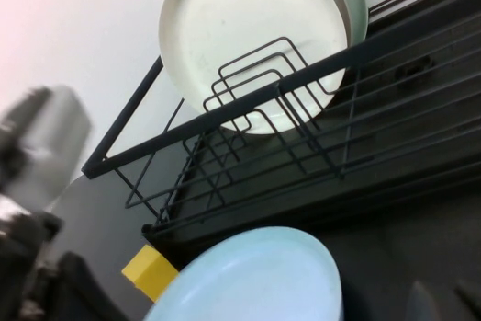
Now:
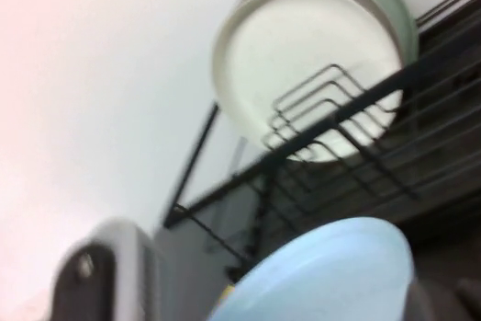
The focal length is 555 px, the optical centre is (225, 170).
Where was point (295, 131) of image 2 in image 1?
[235, 98]
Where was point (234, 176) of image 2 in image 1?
[167, 134]
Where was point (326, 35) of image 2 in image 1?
[280, 5]
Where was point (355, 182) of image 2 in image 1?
[287, 157]
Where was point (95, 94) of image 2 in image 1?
[35, 30]
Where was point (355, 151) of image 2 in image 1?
[293, 127]
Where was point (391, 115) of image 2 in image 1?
[329, 97]
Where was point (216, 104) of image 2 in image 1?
[161, 62]
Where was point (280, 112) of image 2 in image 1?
[223, 78]
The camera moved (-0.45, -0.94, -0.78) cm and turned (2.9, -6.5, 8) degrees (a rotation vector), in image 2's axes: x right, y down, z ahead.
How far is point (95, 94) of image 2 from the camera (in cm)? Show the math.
Same point in image 1: (35, 30)
Lens distortion: small
With the camera's turn undone = (35, 30) rotated by (-2.9, 6.5, -8) degrees = (90, 86)
Shift in y = 86 - 94 = -8 px, too small to triangulate
Depth by eye: about 84.4 cm
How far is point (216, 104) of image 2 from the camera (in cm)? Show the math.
Same point in image 1: (161, 62)
Lens distortion: small
With the camera's turn undone = (161, 62) rotated by (-2.9, 6.5, -8) degrees = (212, 97)
Shift in y = 97 - 104 = -7 px, too small to triangulate
Depth by eye: about 65.7 cm
